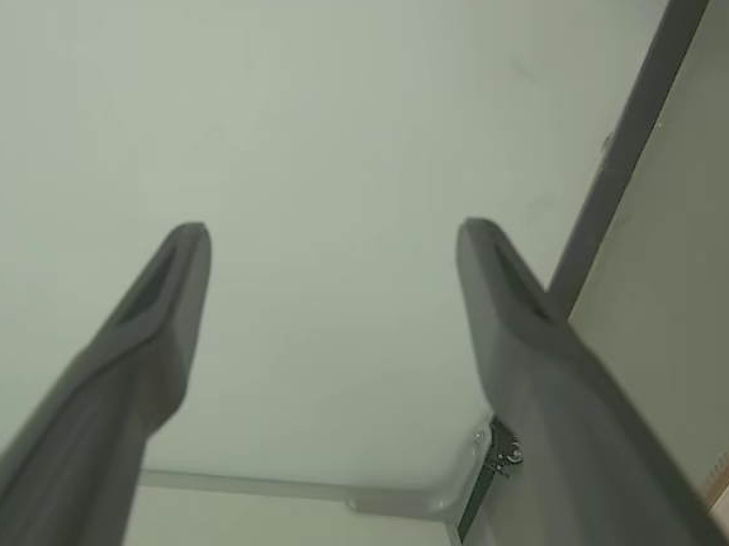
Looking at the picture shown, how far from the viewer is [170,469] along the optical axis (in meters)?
1.074

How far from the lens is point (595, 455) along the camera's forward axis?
7.5cm

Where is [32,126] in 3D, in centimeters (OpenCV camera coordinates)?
(-40.7, -17.9, 71.9)

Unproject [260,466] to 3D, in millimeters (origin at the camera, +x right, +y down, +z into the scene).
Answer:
(-180, 331, 1092)

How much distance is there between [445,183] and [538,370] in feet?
2.532

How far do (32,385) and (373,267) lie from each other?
554mm

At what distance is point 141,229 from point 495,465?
0.671 metres

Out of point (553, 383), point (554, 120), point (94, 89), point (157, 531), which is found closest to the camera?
point (553, 383)

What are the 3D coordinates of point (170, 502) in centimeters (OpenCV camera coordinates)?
(-32.0, 37.7, 103.5)

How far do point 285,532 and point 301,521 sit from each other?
0.117 ft

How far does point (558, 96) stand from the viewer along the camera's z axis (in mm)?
799

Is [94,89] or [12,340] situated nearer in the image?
[94,89]

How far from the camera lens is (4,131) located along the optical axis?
2.346 feet

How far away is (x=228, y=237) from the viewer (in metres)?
0.840

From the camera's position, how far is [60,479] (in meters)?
0.066

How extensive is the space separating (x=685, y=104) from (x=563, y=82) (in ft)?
0.465

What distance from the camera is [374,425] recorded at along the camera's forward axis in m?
1.068

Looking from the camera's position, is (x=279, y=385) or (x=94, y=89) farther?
(x=279, y=385)

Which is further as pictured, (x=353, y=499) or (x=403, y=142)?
(x=353, y=499)

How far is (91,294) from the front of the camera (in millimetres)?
862

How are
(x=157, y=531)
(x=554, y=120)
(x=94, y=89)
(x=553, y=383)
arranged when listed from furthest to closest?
(x=157, y=531) → (x=554, y=120) → (x=94, y=89) → (x=553, y=383)

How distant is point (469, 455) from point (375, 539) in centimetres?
20.5

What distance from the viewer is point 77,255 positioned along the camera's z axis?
32.45 inches
